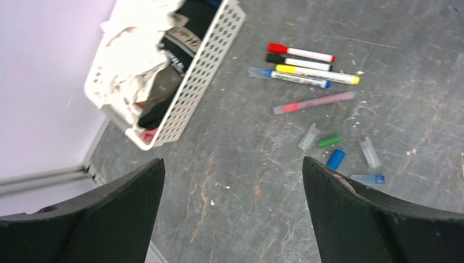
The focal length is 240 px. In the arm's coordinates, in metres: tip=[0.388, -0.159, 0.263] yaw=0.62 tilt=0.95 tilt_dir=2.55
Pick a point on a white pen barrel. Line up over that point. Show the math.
White pen barrel: pixel (306, 54)
Going straight down, the gripper lands at: (303, 142)
Offset right in the picture ~ 0.006 m
Offset up in the picture ~ 0.134 m
Picture right, in the arm's axes = (cos(yaw), sin(yaw)) = (cos(0.62), sin(0.62)) = (0.814, 0.581)
Picture up, in the arm's axes = (-sin(yaw), cos(yaw)) = (-0.581, 0.814)
Move = offset right * picture right + offset up * picture up = 0.006 * (0.814, 0.581) + 0.134 * (-0.581, 0.814) = (-0.073, 0.113) m
Goal = tip + move = (0.388, -0.159) + (-0.073, 0.113) = (0.315, -0.046) m
Length of the move = sqrt((-0.073)**2 + 0.113**2) = 0.135 m
Lined up before moving (within 0.02 m)? 0.135 >= 0.02, so no
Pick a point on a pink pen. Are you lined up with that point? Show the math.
Pink pen: pixel (345, 96)
Going straight down, the gripper lands at: (303, 142)
Offset right in the picture ~ 0.060 m
Offset up in the picture ~ 0.067 m
Picture right, in the arm's axes = (cos(yaw), sin(yaw)) = (cos(0.62), sin(0.62)) = (0.814, 0.581)
Picture up, in the arm's axes = (-sin(yaw), cos(yaw)) = (-0.581, 0.814)
Move = offset right * picture right + offset up * picture up = 0.060 * (0.814, 0.581) + 0.067 * (-0.581, 0.814) = (0.010, 0.089) m
Goal = tip + move = (0.388, -0.159) + (0.010, 0.089) = (0.398, -0.070) m
Length of the move = sqrt(0.010**2 + 0.089**2) = 0.090 m
Lined up (within 0.02 m)? 0.090 >= 0.02, so no
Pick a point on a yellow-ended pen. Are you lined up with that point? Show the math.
Yellow-ended pen: pixel (335, 76)
Going straight down, the gripper lands at: (303, 142)
Offset right in the picture ~ 0.048 m
Offset up in the picture ~ 0.096 m
Picture right, in the arm's axes = (cos(yaw), sin(yaw)) = (cos(0.62), sin(0.62)) = (0.814, 0.581)
Picture up, in the arm's axes = (-sin(yaw), cos(yaw)) = (-0.581, 0.814)
Move = offset right * picture right + offset up * picture up = 0.048 * (0.814, 0.581) + 0.096 * (-0.581, 0.814) = (-0.017, 0.106) m
Goal = tip + move = (0.388, -0.159) + (-0.017, 0.106) = (0.371, -0.053) m
Length of the move = sqrt((-0.017)**2 + 0.106**2) = 0.107 m
Lined up (within 0.02 m)? 0.107 >= 0.02, so no
